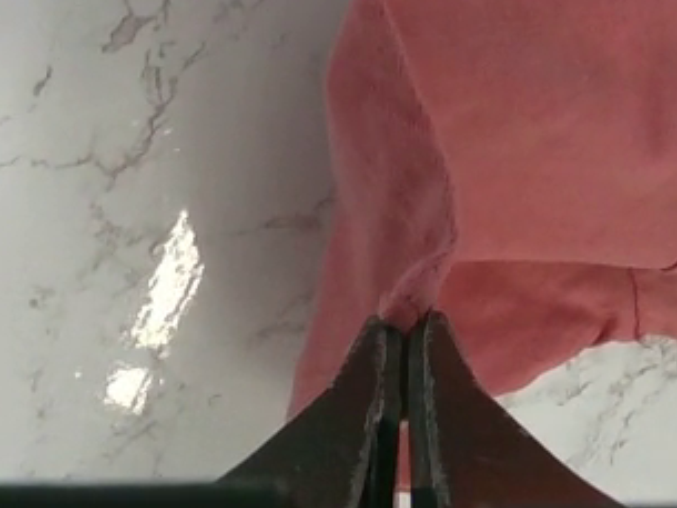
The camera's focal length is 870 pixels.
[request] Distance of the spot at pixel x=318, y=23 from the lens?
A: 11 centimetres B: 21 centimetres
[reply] B
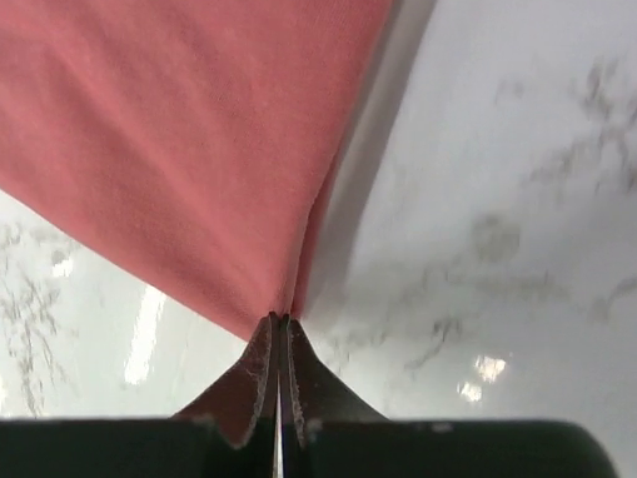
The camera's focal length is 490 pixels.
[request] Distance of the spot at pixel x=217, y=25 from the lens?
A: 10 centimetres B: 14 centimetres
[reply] B
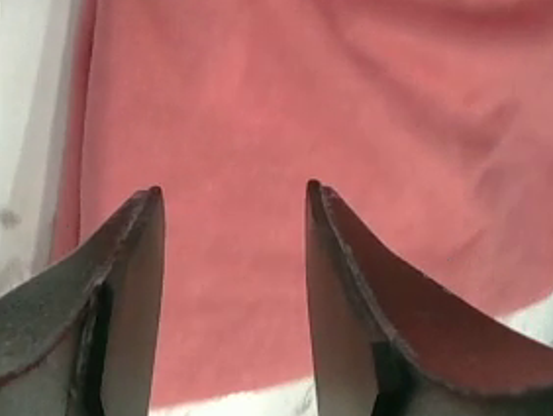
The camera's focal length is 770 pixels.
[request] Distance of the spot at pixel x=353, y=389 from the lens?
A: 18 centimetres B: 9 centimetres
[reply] B
